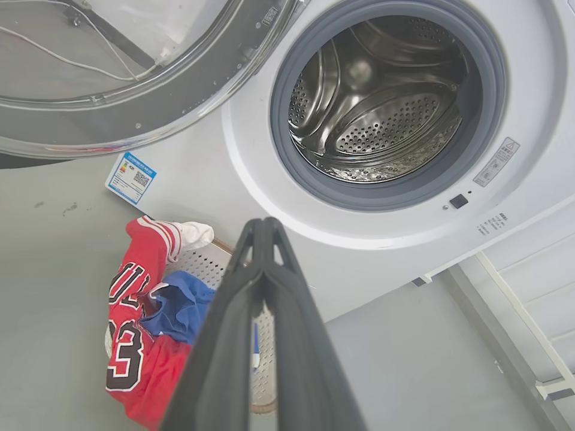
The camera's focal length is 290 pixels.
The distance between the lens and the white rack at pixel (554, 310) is 153.2 cm.
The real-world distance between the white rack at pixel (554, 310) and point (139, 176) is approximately 201.9 cm.
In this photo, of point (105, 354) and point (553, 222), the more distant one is point (553, 222).
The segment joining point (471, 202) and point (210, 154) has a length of 46.4 cm.
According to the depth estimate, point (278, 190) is 55.5 cm from the camera.
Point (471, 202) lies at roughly 52.0 cm from the camera.
